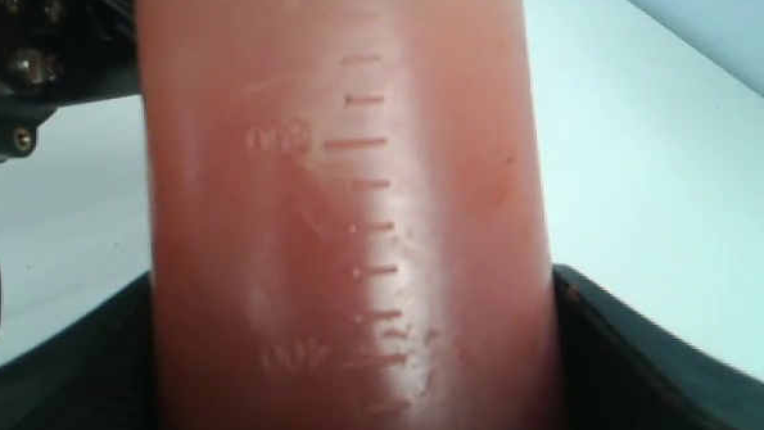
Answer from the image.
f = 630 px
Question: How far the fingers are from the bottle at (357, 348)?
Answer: Estimated at 4.5 cm.

